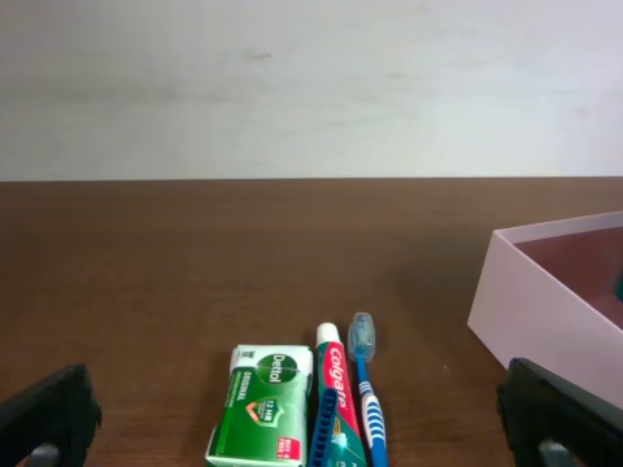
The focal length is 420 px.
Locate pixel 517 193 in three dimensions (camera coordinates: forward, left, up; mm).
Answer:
(589, -285, 55)

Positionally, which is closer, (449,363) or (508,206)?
(449,363)

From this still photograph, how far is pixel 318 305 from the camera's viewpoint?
378 mm

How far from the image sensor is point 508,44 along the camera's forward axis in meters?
0.543

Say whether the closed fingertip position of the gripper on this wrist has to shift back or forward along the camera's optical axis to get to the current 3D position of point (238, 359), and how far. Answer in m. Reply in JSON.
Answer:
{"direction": "forward", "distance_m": 0.187}

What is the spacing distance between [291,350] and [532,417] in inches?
8.61

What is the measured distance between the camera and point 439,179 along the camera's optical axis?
625 mm

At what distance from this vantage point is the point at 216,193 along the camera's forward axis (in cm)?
57.2

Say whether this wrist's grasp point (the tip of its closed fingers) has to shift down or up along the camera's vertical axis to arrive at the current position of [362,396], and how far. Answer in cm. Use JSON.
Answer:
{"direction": "down", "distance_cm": 7.5}

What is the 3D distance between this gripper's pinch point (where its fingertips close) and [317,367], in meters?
0.209

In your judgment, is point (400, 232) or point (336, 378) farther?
point (400, 232)

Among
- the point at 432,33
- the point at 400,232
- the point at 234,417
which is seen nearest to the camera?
the point at 234,417

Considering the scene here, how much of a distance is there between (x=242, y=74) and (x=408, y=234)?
0.292m

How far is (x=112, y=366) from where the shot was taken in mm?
311

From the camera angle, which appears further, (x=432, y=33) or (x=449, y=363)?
(x=432, y=33)

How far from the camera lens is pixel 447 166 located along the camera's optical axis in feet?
2.042

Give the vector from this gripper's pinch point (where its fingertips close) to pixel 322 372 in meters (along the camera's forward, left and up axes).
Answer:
(0.188, -0.010, -0.060)

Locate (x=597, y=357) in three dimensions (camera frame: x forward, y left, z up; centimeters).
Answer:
(23.6, -16.0, -6.9)

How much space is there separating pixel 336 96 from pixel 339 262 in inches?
9.76

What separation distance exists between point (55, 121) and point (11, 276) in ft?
0.822

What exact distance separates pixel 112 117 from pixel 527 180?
1.950 ft

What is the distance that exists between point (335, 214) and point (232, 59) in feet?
0.774

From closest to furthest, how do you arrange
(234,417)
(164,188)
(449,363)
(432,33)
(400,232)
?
1. (234,417)
2. (449,363)
3. (400,232)
4. (432,33)
5. (164,188)

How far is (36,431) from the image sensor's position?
73mm

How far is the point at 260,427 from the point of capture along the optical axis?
23.7 centimetres

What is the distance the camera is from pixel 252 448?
0.228m

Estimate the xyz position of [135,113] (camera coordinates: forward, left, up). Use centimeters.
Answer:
(55.6, 23.5, 16.0)
